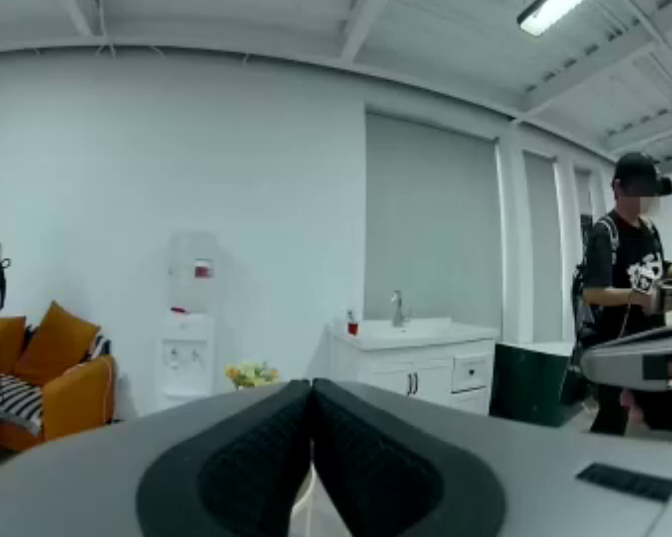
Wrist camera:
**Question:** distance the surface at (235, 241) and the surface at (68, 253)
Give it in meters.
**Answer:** 1.09

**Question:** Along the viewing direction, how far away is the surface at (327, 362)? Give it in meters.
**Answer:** 1.98

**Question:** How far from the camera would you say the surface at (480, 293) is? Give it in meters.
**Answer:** 2.58

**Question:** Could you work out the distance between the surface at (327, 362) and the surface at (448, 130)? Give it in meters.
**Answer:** 2.26

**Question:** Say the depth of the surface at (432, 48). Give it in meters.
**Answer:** 1.91

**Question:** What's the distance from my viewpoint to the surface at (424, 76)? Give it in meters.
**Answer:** 2.09

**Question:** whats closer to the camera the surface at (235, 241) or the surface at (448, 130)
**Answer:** surface at (235, 241)

